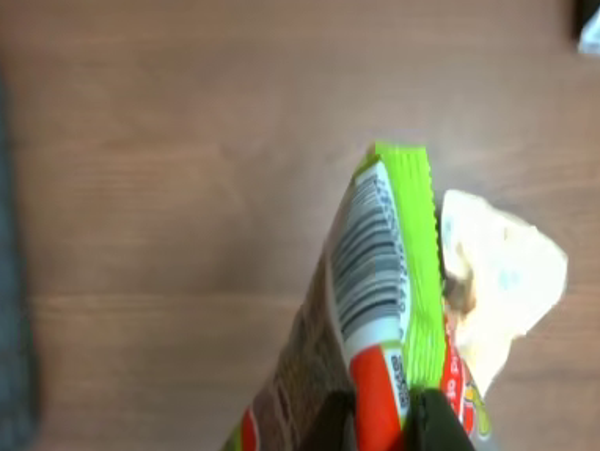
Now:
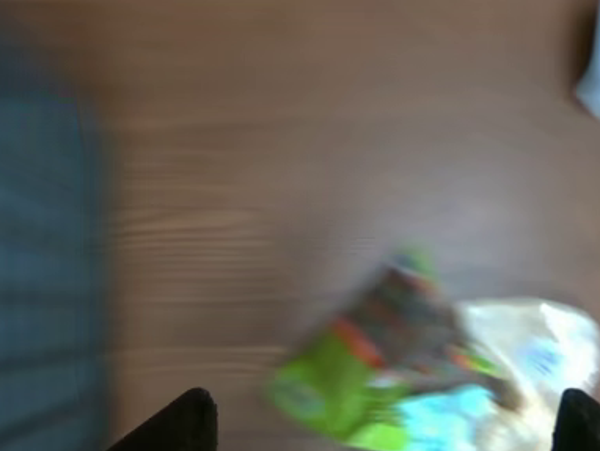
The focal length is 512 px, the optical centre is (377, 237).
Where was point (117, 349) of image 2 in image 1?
[48, 295]
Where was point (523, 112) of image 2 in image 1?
[507, 40]
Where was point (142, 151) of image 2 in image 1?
[70, 68]
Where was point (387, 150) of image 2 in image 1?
[355, 77]
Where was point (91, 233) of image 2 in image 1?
[12, 163]
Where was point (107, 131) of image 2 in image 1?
[26, 42]
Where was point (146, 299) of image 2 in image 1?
[81, 240]
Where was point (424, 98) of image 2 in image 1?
[399, 18]
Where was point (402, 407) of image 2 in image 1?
hidden
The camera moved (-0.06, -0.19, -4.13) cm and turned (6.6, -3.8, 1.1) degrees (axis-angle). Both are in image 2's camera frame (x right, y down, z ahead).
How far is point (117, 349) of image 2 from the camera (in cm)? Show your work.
Match in image 1: (48, 295)
Lens distortion: small
With the camera's turn undone = (48, 295) rotated by (-6.6, 3.8, -1.1) degrees = (90, 358)
Disparity in x = 90 − 117 = -27 px
Pixels from centre = 90 − 377 = -287 px
Depth = (focal length × move right − pixels from centre × move ahead) ÷ disparity = (512 × (-0.06) − (-287) × (-4.13)) ÷ (-27) = (-30.72 − 1185.31) ÷ (-27) = -1216.03 ÷ (-27) = 45.0 cm
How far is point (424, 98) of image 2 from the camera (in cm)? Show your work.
Match in image 1: (399, 18)
Lens distortion: small
With the camera's turn undone = (399, 18) rotated by (-6.6, 3.8, -1.1) degrees = (428, 83)
Disparity in y = 83 − 98 = -15 px
Pixels from centre = 83 − 237 = -154 px
Depth = (focal length × move down − pixels from centre × move ahead) ÷ disparity = (512 × (-0.19) − (-154) × (-4.13)) ÷ (-15) = (-97.28 − 636.02) ÷ (-15) = -733.3 ÷ (-15) = 48.9 cm
